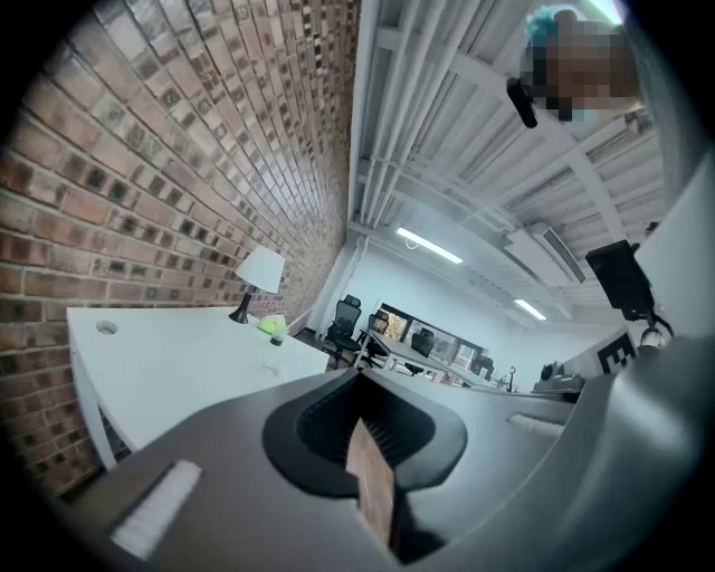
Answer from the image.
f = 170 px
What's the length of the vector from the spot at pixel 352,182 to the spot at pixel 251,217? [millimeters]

1746 millimeters

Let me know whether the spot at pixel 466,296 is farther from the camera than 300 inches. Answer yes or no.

no

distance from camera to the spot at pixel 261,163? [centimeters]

57.4 centimeters

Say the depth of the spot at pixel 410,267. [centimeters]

396.7 centimeters

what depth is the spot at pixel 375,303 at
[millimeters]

3802 millimeters

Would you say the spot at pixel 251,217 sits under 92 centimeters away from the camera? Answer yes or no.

yes

